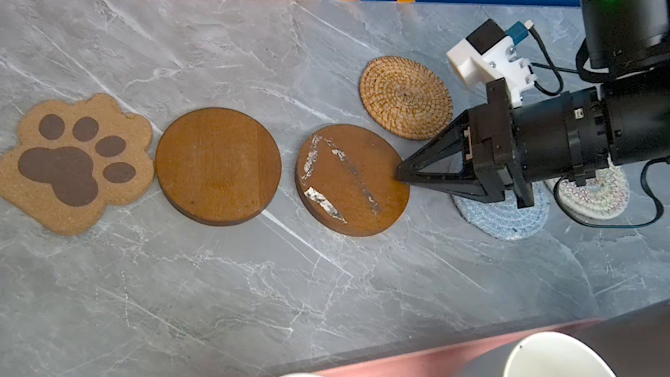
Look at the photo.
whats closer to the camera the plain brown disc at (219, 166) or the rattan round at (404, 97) plain brown disc
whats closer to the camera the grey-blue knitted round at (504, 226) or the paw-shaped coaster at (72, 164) paw-shaped coaster
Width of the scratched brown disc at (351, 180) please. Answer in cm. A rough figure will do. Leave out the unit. 11
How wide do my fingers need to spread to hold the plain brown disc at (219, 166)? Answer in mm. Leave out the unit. 108
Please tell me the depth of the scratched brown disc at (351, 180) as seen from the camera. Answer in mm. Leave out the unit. 387
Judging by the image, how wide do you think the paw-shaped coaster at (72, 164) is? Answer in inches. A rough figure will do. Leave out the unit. 5
